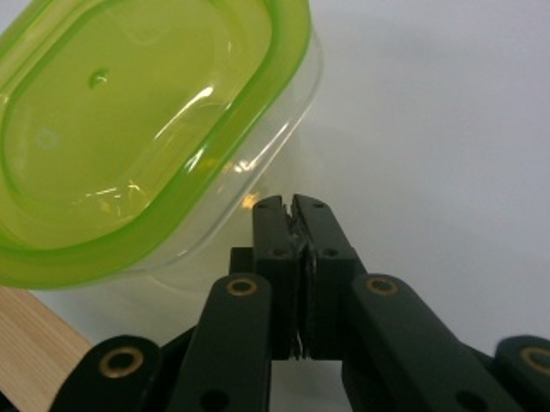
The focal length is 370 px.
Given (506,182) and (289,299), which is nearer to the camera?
(289,299)

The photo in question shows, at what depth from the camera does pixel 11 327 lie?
0.162 metres

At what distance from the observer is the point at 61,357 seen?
0.499 feet

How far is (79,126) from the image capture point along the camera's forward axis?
0.177 m

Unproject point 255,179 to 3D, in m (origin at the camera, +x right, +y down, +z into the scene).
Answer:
(-0.008, -0.010, 0.142)

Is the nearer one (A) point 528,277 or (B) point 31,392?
(A) point 528,277

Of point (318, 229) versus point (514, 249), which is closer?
point (318, 229)

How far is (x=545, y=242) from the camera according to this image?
12.8 centimetres

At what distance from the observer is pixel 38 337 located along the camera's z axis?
6.21 inches

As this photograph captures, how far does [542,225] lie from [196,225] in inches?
4.72

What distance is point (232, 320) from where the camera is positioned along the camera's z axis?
6.3cm

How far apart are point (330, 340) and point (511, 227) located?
0.090 m

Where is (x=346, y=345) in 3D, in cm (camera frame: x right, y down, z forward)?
(1.4, 2.7, 7.3)

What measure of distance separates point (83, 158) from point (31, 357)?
0.091 m

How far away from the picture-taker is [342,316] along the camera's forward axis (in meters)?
0.074

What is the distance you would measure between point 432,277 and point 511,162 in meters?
0.051

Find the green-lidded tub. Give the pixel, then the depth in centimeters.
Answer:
[119,129], 17.1 centimeters

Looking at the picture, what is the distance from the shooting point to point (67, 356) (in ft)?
0.497
